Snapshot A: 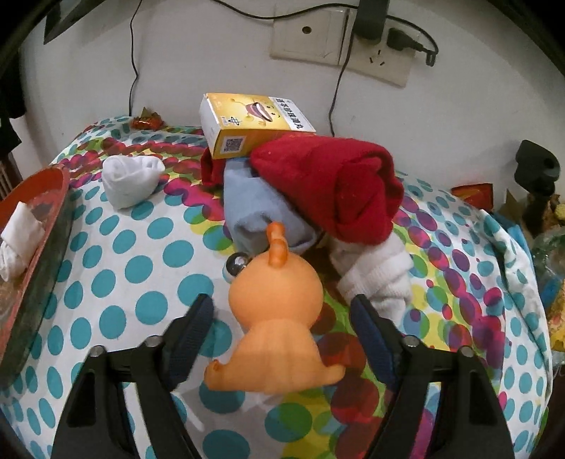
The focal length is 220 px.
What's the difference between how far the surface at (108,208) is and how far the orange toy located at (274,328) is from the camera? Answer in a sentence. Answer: In this image, the surface at (108,208) is behind the orange toy located at (274,328) by roughly 3.6 inches.
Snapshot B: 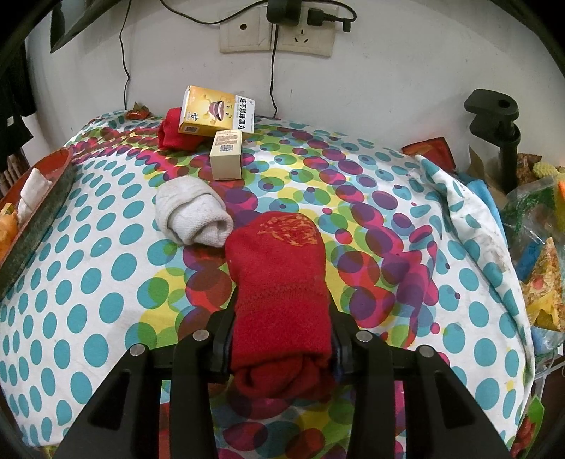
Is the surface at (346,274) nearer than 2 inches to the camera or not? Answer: No
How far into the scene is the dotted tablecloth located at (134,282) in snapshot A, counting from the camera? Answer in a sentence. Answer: From where the picture was taken, the dotted tablecloth located at (134,282) in snapshot A is about 5.0 inches away.
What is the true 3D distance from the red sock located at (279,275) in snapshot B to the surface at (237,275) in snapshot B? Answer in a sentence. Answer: The Euclidean distance from the red sock located at (279,275) in snapshot B to the surface at (237,275) in snapshot B measures 1.0 inches.
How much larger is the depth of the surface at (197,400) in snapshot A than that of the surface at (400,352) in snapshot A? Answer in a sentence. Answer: Depth-wise, the surface at (197,400) in snapshot A exceeds the surface at (400,352) in snapshot A by 0.9 inches.
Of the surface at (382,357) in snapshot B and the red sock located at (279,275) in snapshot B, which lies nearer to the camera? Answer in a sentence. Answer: Between the surface at (382,357) in snapshot B and the red sock located at (279,275) in snapshot B, the one that comes first in depth is the surface at (382,357) in snapshot B.
